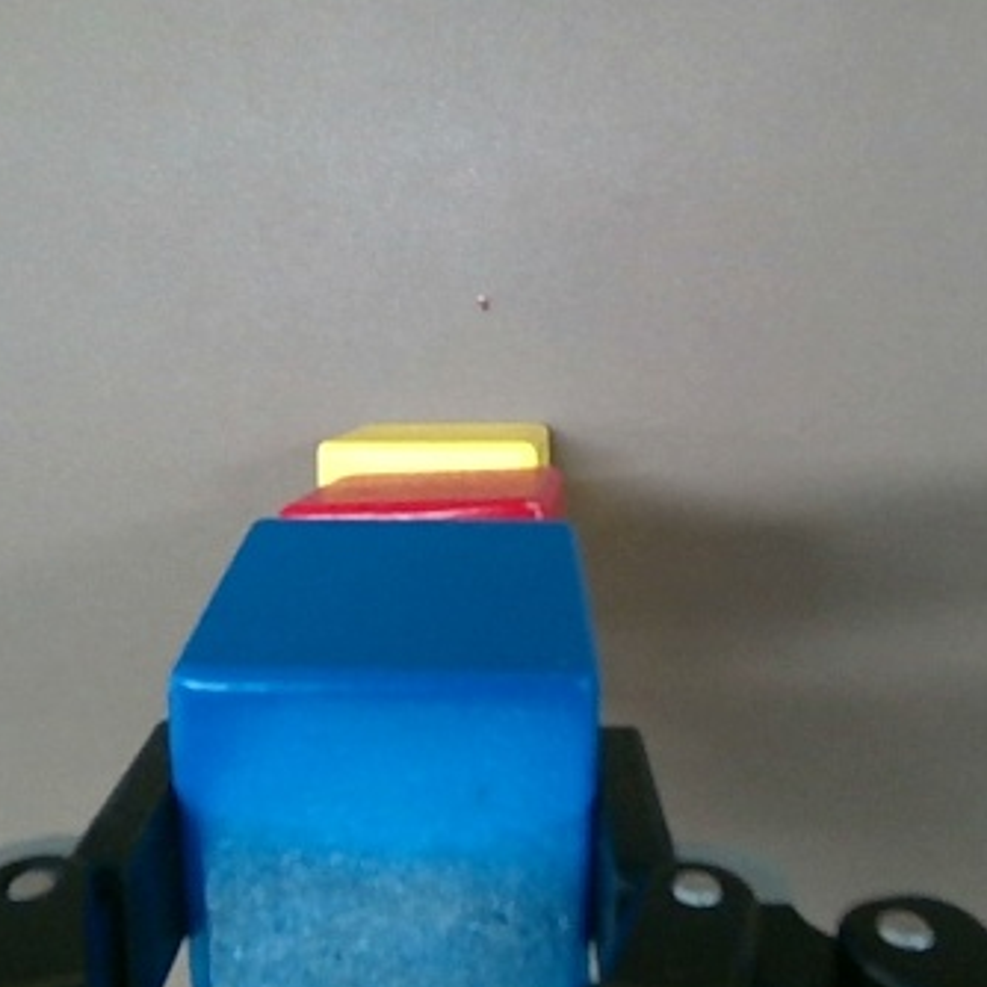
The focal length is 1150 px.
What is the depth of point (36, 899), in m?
0.113
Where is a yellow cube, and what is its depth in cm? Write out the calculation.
Location: (385, 444)
Edges: (318, 458), (547, 438)
Size in the image = √((547 - 318)² + (458 - 438)²) = 230 px
Actual size ≈ 5.6 cm
Depth = focal length · actual size / size in the image = 1150 · 5.6 / 230 = 28.0 cm
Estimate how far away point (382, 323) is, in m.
0.304
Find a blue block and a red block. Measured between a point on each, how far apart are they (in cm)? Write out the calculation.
Blue block: at (385, 681), depth ≈ 13.5 cm
Red block: at (521, 494), depth ≈ 22.8 cm
Gap in the image plane ≈ 2.3 cm
Depth gap = 22.8 - 13.5 = 9.3 cm
Total distance = √(gap in the image plane² + depth gap²) = √(2.3² + 9.3²) = 9.6 cm
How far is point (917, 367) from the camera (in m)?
0.288
